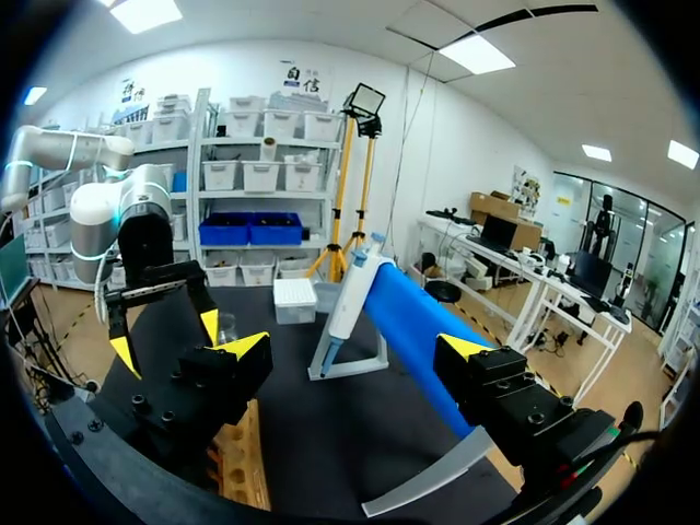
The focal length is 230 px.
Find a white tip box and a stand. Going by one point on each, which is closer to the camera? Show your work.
White tip box: pixel (293, 301), depth ≈ 54.0 cm
Stand: pixel (382, 356), depth ≈ 43.3 cm
Comparison: 43.3 < 54.0
Answer: stand
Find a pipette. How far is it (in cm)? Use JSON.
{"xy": [352, 289], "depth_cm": 27.6}
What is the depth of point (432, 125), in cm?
242.6
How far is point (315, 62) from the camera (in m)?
1.745
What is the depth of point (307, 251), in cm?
232.2
